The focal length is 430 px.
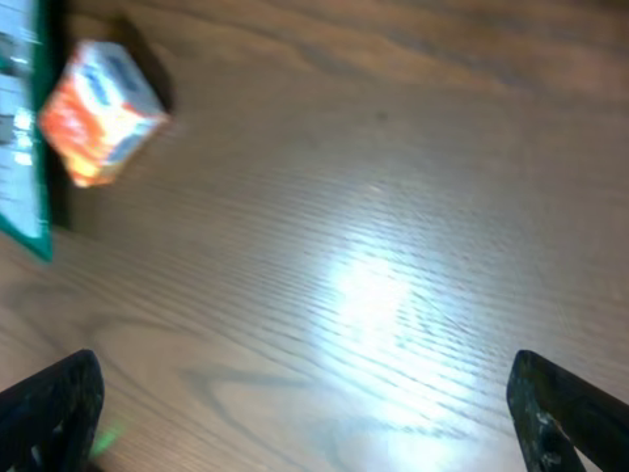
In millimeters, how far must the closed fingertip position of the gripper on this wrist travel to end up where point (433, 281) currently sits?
141

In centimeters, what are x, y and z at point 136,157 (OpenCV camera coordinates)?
(-11.5, -5.1, 27.1)

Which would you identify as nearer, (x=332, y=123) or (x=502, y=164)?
(x=502, y=164)

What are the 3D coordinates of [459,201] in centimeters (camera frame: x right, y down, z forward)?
(6.9, -1.7, 20.5)

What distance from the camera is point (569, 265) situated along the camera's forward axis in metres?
0.194

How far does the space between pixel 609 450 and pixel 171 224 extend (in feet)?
0.839

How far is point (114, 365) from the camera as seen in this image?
1.111 feet

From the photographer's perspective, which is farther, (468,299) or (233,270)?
(233,270)

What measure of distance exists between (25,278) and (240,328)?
21.5 centimetres

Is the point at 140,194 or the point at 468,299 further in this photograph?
the point at 140,194

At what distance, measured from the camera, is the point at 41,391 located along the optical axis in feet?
0.255

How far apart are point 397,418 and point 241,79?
213 millimetres

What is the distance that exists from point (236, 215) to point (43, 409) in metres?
0.182

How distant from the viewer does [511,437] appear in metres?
0.227

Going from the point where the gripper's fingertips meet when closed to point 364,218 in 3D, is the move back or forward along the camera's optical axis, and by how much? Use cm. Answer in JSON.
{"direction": "forward", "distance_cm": 13.0}

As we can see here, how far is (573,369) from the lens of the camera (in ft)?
0.675

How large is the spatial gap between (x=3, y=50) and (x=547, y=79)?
28.9 centimetres

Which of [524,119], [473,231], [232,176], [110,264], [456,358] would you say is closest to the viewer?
[524,119]

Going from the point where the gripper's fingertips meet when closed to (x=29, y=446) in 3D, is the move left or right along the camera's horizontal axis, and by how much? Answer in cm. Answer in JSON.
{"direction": "left", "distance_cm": 4.9}

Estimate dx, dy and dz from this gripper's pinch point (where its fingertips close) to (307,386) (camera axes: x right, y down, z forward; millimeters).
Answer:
(-1, 61, 174)

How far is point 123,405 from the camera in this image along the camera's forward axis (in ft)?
1.145

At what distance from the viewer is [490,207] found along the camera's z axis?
0.657 ft

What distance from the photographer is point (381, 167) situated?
21.4 centimetres

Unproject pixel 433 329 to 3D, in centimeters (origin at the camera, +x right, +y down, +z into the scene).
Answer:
(6.3, 5.0, 22.7)

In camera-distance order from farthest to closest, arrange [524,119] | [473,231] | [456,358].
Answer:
[456,358], [473,231], [524,119]

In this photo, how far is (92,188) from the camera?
294mm

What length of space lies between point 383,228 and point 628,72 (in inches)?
4.67
